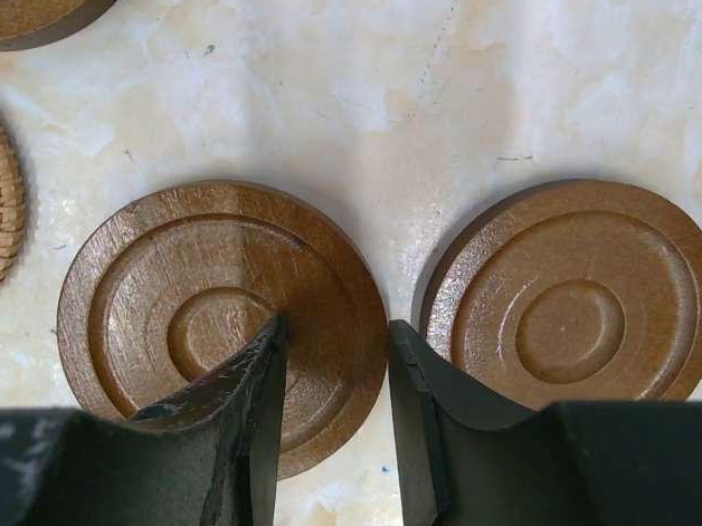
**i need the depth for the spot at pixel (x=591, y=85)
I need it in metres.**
0.147

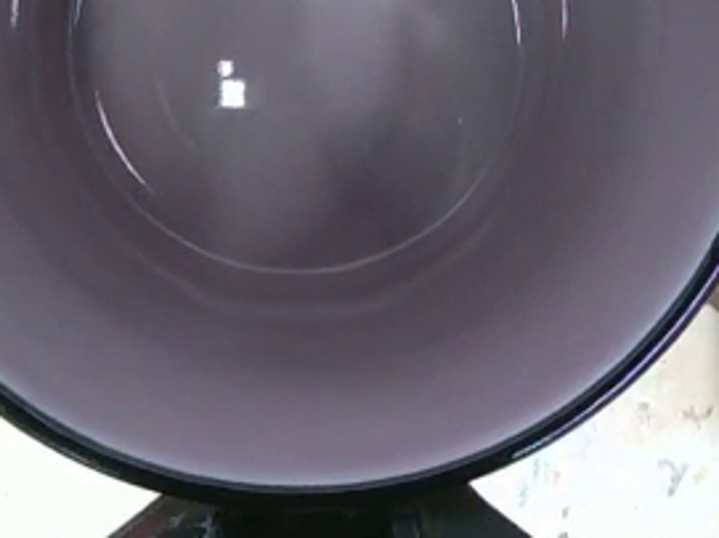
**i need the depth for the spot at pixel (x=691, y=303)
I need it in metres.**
0.097

